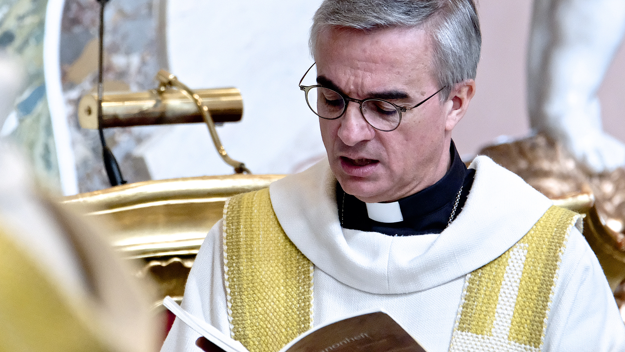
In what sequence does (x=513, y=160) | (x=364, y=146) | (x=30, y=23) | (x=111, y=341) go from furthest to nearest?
(x=513, y=160) > (x=30, y=23) > (x=364, y=146) > (x=111, y=341)

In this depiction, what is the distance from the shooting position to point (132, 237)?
14.6 feet

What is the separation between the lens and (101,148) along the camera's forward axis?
744 cm

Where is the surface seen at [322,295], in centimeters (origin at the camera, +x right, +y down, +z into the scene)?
(3, 32, 397)

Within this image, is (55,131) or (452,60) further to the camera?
(55,131)

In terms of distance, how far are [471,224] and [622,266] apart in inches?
48.0

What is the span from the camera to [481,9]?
30.6 feet

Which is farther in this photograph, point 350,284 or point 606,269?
point 606,269

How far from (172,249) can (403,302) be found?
0.97 metres

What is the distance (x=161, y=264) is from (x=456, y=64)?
1273mm

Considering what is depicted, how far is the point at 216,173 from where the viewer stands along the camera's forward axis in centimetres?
844

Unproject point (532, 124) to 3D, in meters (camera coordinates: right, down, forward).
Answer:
(1.29, -0.31, 8.81)

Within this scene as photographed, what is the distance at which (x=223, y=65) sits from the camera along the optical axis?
8.31 metres

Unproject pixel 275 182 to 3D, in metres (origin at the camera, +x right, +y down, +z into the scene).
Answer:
(-0.11, 0.02, 4.35)

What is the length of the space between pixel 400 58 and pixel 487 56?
5839 mm

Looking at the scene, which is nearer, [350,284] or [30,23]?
[350,284]

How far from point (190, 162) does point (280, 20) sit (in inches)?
44.6

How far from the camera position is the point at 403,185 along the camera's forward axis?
3.86 m

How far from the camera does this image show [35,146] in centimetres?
663

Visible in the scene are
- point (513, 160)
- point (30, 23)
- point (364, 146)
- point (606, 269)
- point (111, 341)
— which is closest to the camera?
point (111, 341)

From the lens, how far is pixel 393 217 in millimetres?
3980

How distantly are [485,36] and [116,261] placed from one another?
27.5ft

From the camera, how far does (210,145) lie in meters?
8.35
